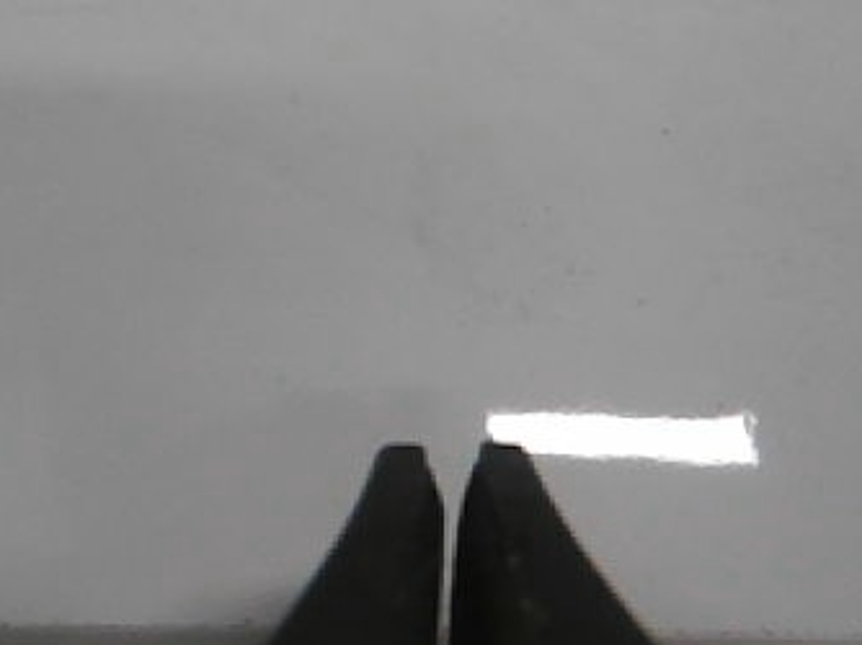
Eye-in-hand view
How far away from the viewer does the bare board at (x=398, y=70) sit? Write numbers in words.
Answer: One hundred sixty-five millimetres.
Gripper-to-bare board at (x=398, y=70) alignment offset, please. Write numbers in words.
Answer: Six millimetres left and twenty-seven millimetres up.
